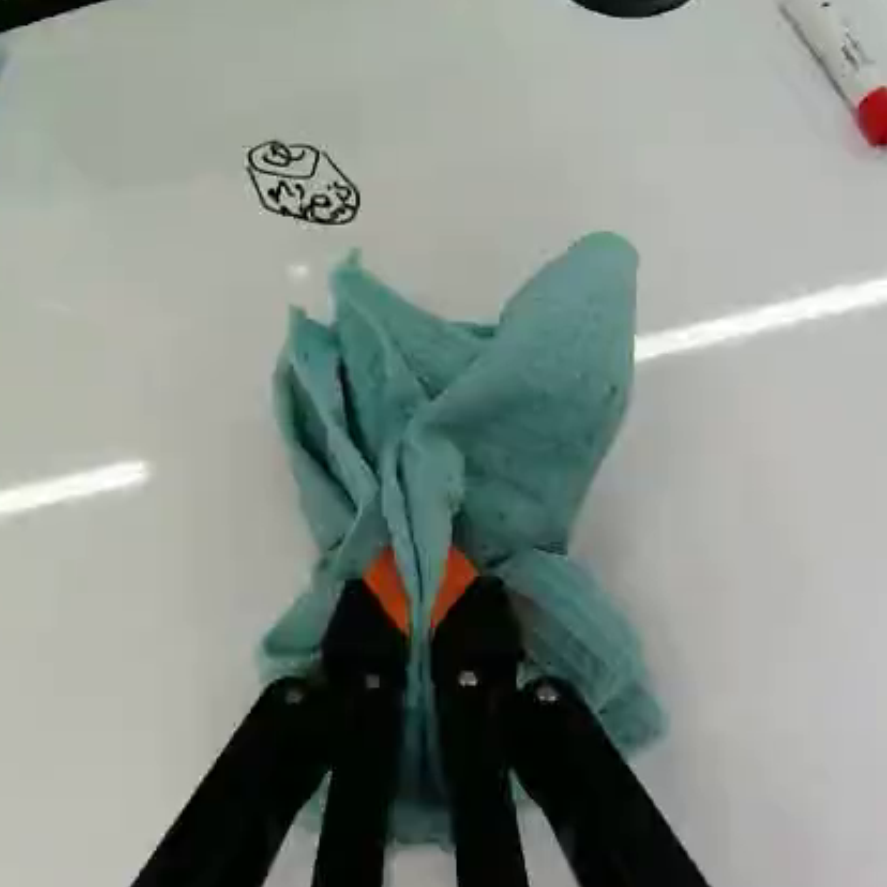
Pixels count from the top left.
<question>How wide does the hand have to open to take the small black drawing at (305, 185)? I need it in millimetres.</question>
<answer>62mm</answer>
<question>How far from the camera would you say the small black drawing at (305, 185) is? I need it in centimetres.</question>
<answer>28.0cm</answer>
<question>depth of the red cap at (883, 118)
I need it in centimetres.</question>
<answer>25.2cm</answer>
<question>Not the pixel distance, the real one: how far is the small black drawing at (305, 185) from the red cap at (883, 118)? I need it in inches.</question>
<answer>12.0in</answer>
